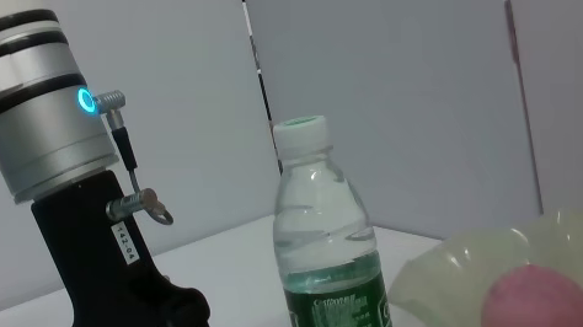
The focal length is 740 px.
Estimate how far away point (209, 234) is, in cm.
92.9
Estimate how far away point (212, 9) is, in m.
0.90
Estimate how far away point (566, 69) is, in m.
0.54
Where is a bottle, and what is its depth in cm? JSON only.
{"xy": [325, 239], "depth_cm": 42.1}
